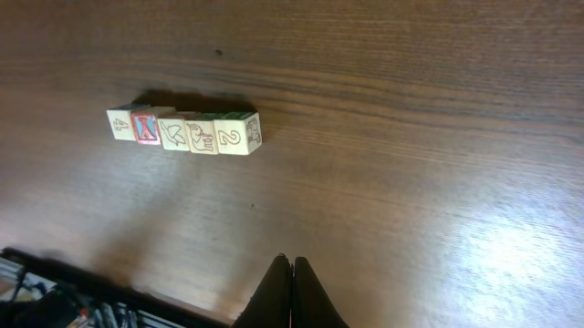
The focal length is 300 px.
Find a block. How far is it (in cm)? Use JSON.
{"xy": [238, 130], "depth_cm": 24.3}
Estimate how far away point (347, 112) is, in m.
0.237
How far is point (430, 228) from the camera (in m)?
0.251
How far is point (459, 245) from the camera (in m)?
0.248
